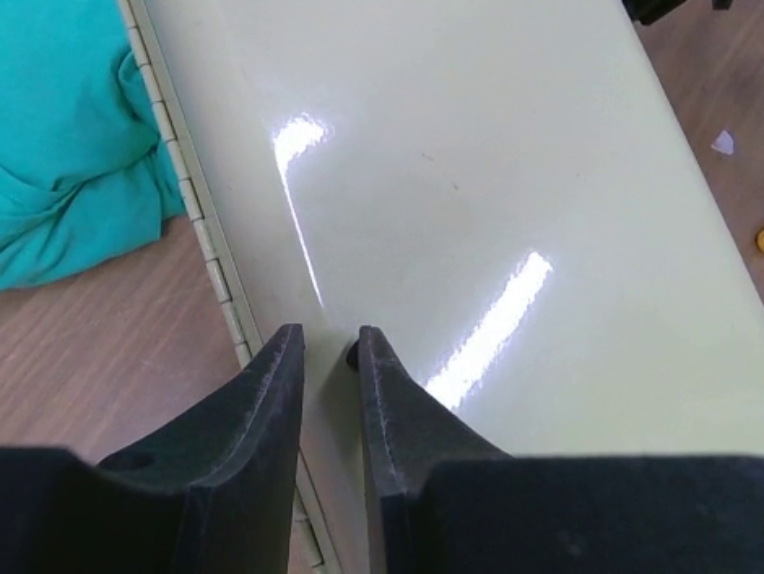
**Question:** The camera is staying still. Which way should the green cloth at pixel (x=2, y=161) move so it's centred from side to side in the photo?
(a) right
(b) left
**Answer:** a

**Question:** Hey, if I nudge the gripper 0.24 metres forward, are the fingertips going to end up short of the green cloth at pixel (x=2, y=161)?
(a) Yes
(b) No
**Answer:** b

